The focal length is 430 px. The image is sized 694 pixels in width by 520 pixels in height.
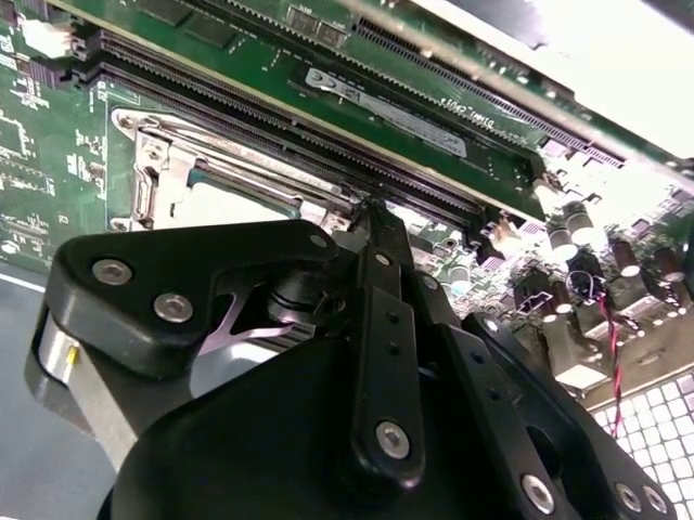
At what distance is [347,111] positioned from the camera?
0.111 metres

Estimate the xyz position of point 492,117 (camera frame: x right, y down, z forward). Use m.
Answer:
(0.045, -0.043, 0.132)

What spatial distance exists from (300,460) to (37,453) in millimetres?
184

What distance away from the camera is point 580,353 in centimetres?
17.7

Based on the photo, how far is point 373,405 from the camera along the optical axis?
67 millimetres

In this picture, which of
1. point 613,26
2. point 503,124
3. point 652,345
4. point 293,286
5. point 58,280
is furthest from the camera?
point 652,345

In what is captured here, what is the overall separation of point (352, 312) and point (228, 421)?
0.131ft

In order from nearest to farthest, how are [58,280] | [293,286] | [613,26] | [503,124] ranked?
[613,26]
[58,280]
[293,286]
[503,124]

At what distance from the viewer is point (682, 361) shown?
154 mm

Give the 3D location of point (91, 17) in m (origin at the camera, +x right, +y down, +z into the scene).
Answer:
(-0.055, -0.052, 0.092)

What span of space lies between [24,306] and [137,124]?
5.26 inches

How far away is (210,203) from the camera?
0.535 ft

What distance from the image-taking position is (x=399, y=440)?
63mm

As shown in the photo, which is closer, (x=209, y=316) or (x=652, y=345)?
(x=209, y=316)

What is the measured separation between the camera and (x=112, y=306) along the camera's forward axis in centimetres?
6.8

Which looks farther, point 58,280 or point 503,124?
point 503,124

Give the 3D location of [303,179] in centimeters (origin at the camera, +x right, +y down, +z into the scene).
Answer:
(-1.5, -2.8, 15.6)

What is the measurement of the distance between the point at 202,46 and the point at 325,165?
58 mm

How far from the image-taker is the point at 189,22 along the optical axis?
10.6 cm

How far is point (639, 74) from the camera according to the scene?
0.052 meters

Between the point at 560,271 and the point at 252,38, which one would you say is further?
the point at 560,271

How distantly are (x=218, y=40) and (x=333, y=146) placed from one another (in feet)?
0.163

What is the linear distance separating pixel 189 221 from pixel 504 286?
0.136 metres
